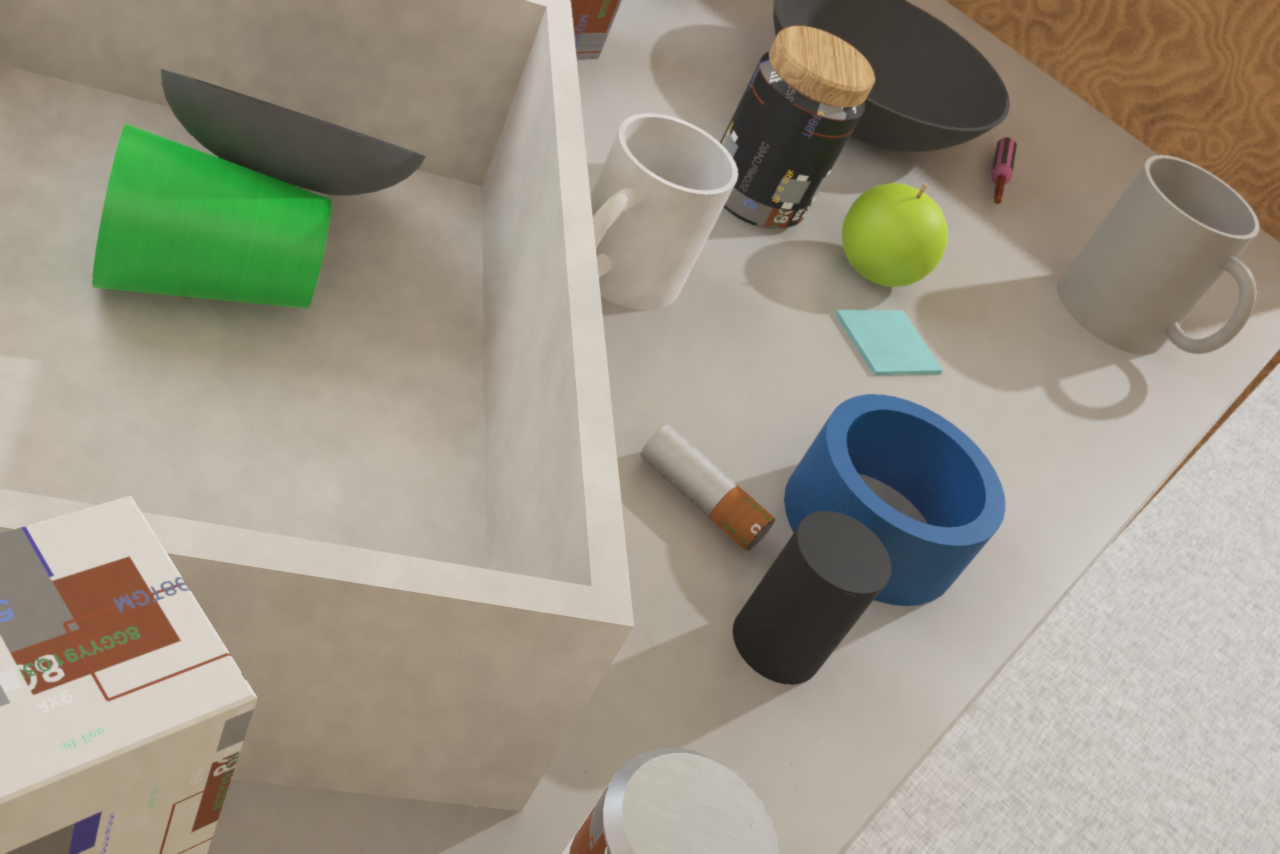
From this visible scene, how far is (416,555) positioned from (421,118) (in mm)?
276

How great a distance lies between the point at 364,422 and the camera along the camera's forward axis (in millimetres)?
629

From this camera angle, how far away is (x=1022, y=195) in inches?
40.70

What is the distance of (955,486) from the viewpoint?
0.711 metres

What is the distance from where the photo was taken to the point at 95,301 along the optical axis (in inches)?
24.43

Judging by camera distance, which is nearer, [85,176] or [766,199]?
[85,176]

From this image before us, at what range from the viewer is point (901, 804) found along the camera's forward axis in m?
1.823

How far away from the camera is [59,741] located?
0.253 metres

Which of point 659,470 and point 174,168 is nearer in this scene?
point 174,168

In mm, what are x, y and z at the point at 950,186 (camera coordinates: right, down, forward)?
(223, -173, 1002)

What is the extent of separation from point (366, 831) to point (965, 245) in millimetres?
616

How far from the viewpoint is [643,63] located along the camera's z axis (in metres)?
0.962

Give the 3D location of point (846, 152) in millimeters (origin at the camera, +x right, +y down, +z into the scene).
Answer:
(145, -193, 980)

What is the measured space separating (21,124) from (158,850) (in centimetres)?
49.5

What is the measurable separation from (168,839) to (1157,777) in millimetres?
1979

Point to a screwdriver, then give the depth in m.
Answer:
[1003, 165], 1.023 m

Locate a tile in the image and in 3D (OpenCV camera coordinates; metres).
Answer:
(888, 342), at (0.148, -0.050, 0.828)

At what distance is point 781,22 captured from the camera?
95.9 centimetres
